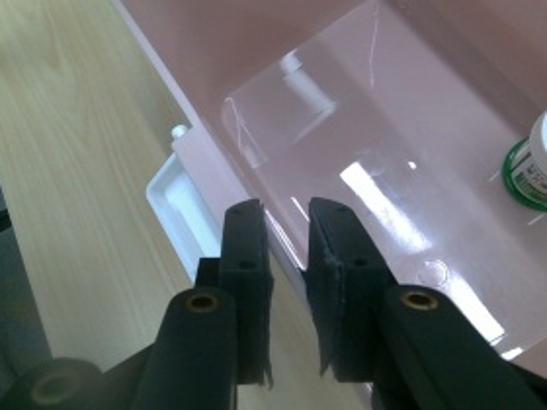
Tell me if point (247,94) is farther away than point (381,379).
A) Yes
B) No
A)
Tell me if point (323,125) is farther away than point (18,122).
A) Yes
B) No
B)
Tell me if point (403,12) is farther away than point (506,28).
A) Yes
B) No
A)
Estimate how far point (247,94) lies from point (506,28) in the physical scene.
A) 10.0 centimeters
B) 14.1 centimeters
B)
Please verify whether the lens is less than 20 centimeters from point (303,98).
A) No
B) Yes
A)
